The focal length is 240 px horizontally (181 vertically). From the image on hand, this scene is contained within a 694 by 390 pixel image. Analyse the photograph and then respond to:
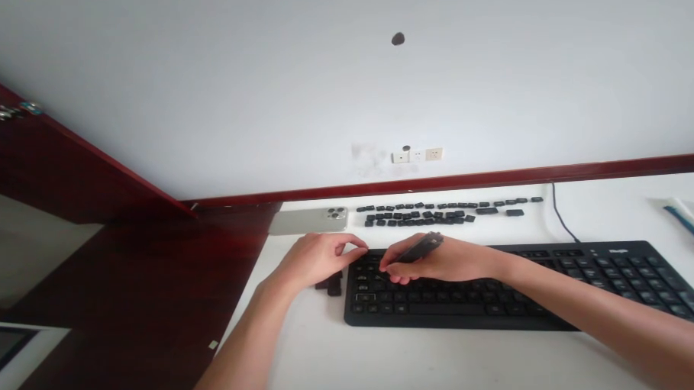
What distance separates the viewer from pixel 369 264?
364 millimetres

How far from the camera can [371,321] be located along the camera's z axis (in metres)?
0.29

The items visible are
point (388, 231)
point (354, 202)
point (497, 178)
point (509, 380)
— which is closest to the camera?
point (509, 380)

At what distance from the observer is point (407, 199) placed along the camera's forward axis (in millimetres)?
475

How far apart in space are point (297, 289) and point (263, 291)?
40 millimetres

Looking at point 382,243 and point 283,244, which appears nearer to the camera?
point 382,243

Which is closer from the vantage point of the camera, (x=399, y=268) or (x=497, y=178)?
(x=399, y=268)

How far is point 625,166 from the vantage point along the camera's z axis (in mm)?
1123

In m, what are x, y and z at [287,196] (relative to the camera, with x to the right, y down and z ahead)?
(-0.415, 0.017, 1.724)

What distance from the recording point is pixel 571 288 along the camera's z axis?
7.35 inches

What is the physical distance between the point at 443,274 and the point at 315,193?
1415mm

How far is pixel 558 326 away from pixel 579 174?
149.6 centimetres

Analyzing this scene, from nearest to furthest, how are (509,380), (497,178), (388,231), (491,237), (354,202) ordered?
(509,380) < (491,237) < (388,231) < (354,202) < (497,178)

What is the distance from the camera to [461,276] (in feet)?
0.75

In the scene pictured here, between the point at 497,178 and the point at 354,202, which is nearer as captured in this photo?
the point at 354,202

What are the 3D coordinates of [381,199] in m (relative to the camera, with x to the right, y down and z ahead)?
(0.072, 0.014, 0.490)

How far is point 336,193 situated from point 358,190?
0.15 meters

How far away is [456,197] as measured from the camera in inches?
17.70

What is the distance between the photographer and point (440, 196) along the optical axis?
0.46 metres

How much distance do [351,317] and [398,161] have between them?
116.1 centimetres

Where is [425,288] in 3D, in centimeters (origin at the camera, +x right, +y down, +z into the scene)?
(10.9, 17.1, 30.1)

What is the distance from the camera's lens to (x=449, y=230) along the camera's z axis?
1.279 feet

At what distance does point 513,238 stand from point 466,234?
70 millimetres
